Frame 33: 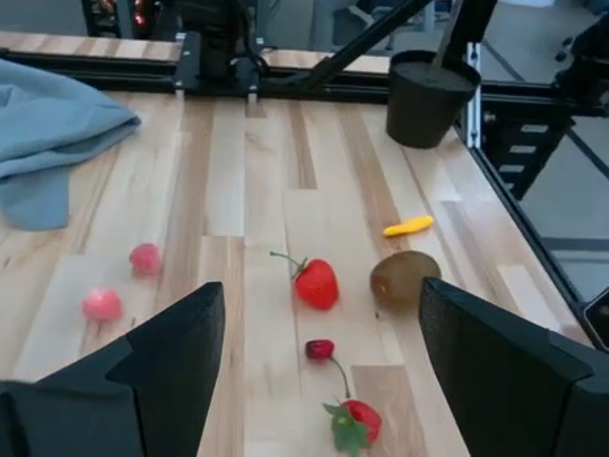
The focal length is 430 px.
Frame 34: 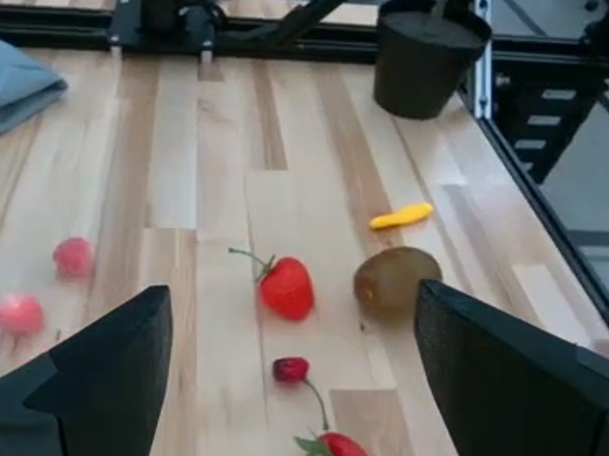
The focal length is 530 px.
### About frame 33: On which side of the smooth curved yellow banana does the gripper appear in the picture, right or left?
left

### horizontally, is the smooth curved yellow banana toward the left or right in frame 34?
right

